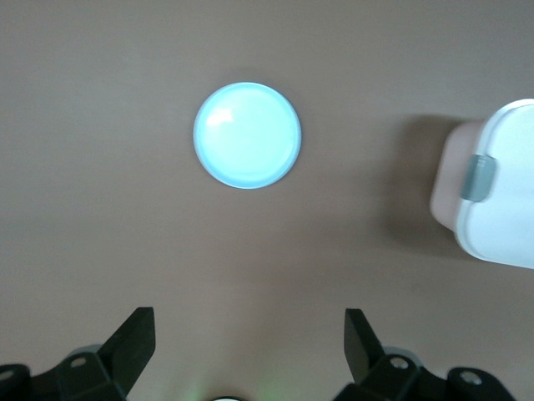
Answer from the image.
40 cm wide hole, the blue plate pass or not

yes

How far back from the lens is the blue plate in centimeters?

57.8

